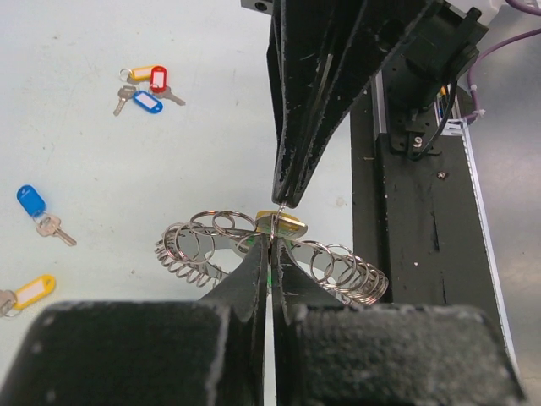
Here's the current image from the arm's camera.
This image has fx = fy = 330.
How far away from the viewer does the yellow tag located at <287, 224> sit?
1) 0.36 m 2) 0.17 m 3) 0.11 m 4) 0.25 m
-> 2
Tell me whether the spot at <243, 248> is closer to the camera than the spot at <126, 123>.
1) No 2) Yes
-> 2
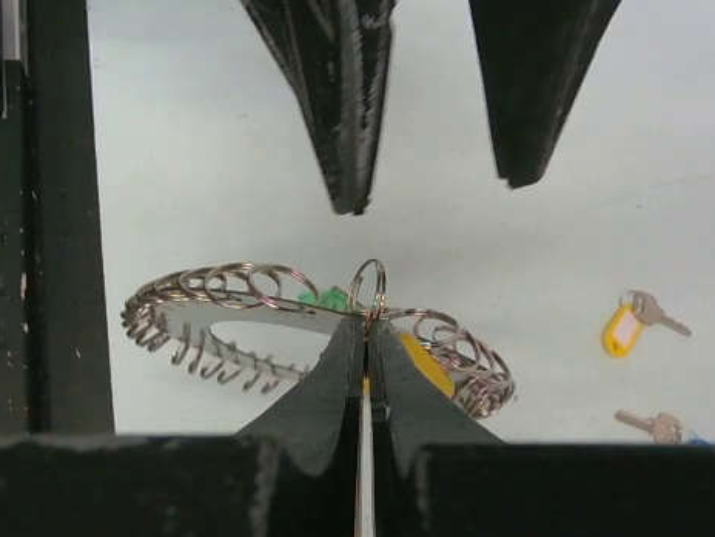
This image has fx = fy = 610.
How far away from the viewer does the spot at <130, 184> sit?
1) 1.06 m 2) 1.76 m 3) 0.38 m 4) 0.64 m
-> 3
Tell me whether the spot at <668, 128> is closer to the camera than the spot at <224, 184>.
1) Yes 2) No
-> 2
